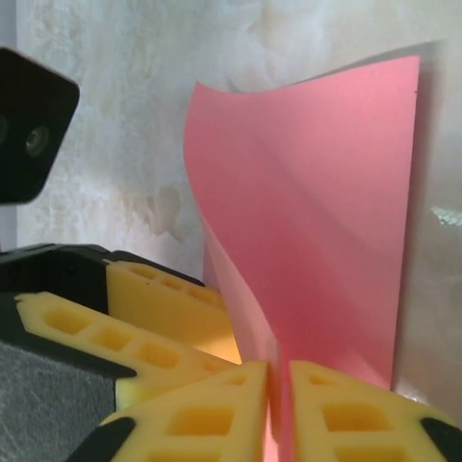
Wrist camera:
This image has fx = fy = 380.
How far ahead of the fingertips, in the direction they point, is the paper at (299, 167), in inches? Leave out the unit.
1.9
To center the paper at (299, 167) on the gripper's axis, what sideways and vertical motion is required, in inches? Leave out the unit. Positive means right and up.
[0.3, 1.5]
